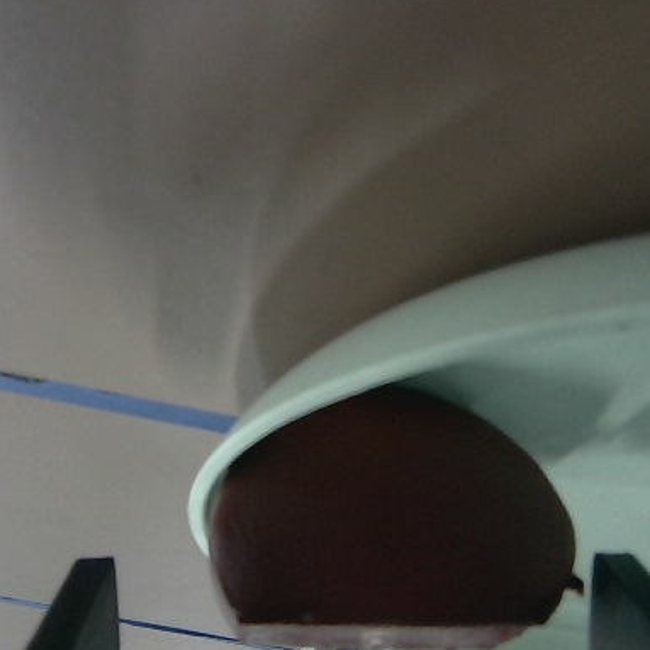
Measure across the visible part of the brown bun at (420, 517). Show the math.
Real size ≈ 6.1 cm
Edges: (211, 517), (569, 517)
Size in pixels = 569 − 211 = 358 px
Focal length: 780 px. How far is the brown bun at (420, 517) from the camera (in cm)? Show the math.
Distance from the camera = focal length × real size / size in pixels = 780 × 6.1 / 358 = 13.3 cm
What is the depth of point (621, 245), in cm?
9.2
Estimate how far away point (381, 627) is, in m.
0.12
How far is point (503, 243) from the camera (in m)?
0.11
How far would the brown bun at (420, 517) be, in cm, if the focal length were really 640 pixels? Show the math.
Distance from the camera = focal length × real size / size in pixels = 640 × 6.1 / 358 = 10.9 cm
